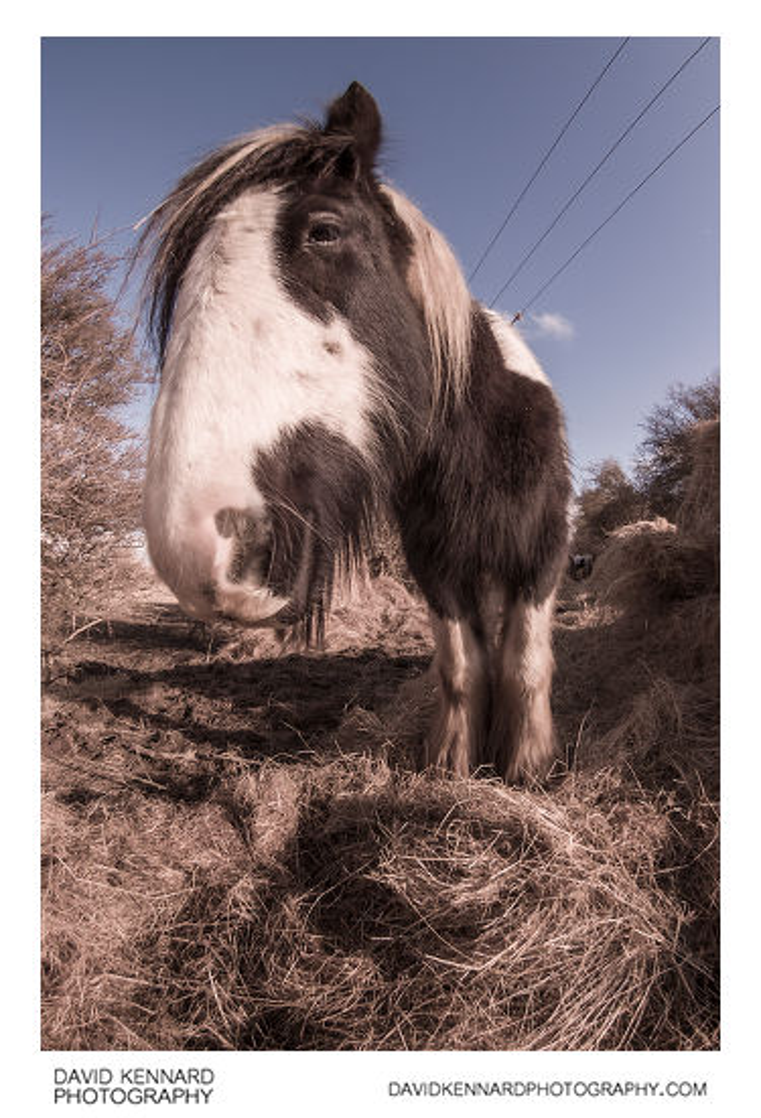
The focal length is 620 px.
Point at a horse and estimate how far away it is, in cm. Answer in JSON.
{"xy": [354, 423], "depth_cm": 135.1}
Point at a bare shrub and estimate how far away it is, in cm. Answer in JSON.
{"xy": [86, 439], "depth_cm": 321.1}
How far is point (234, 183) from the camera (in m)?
1.374
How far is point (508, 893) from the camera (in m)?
1.411
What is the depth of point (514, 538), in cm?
194.7
